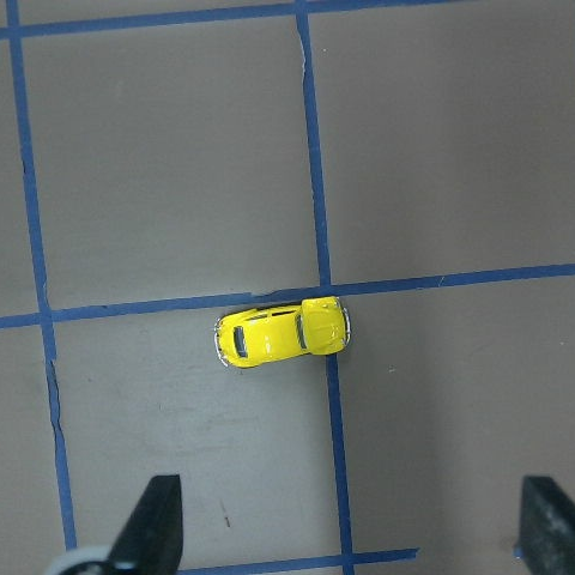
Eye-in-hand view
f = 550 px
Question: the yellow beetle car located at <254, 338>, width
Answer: ~4.2 centimetres.

